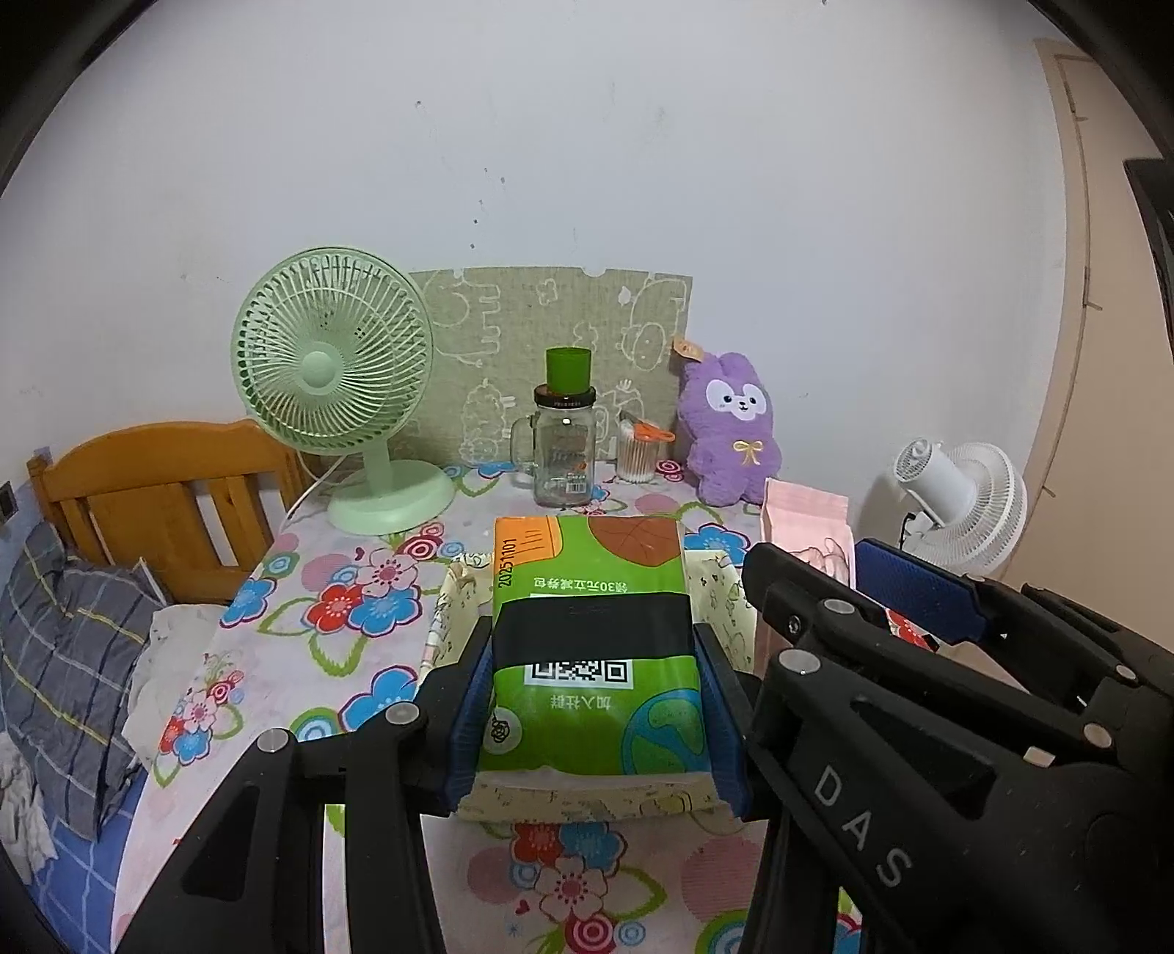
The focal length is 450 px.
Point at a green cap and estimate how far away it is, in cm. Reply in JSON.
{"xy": [569, 365], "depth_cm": 48.1}
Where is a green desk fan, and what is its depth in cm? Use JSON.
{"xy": [332, 336], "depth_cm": 33.3}
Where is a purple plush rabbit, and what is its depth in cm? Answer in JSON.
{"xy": [723, 405], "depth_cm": 56.7}
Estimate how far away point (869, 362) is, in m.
0.663
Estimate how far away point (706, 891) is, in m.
0.188
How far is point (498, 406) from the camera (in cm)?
62.8
